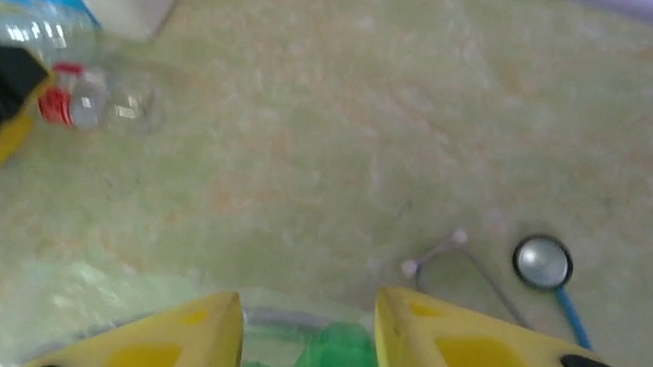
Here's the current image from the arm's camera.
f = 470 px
> Suppose I mirror this picture across its horizontal axis. Would the stethoscope located at column 542, row 262 then appear on the left or right?
right
> Which side of the gripper, right or left, faces toward the red label located at column 55, row 101 in the camera image?
left
> Swiping the red label located at column 55, row 101 toward the gripper: right or left, from the camera's view?
right
